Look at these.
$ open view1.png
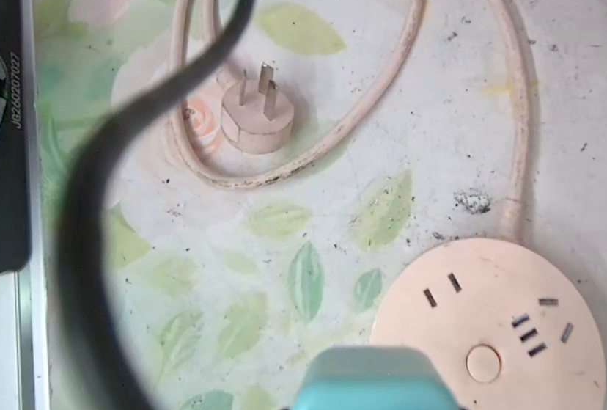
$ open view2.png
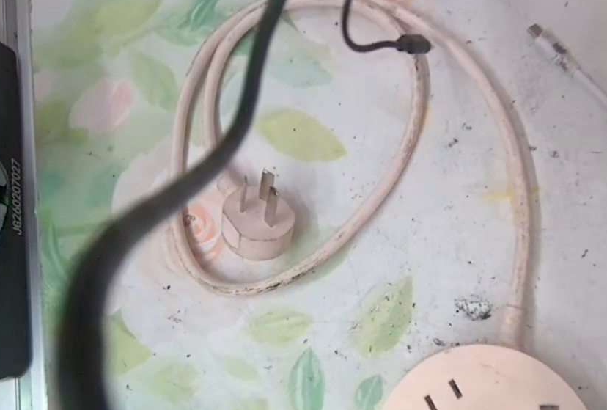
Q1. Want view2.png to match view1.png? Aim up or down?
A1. down

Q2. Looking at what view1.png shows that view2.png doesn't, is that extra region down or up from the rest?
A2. down

